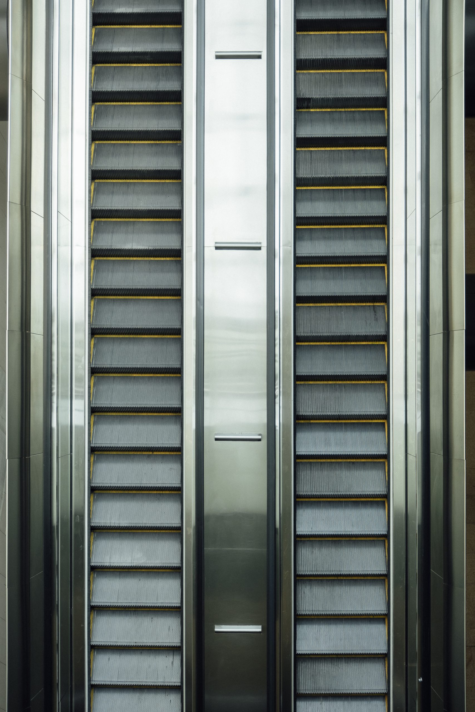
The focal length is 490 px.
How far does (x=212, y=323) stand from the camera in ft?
8.01

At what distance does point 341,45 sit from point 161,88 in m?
0.93

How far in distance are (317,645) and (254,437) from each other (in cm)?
107

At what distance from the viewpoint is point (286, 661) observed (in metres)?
2.38

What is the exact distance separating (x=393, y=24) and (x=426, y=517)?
7.93ft

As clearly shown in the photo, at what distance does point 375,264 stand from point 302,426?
2.94ft

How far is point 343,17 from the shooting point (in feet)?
7.97

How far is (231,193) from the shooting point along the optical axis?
2.43 metres

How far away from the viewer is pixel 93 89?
2.49 metres

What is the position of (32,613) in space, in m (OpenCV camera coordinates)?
(-0.98, 1.24, 2.33)

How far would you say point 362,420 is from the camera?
8.02ft

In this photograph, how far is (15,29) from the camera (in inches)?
90.8

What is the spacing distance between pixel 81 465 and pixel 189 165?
5.25 feet

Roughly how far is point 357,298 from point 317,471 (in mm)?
892

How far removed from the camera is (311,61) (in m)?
2.43

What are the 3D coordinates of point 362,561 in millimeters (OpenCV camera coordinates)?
(623, 1021, 2410)

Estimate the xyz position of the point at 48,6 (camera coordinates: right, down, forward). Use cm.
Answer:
(-93, -172, 239)

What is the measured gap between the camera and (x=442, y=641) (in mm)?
2246
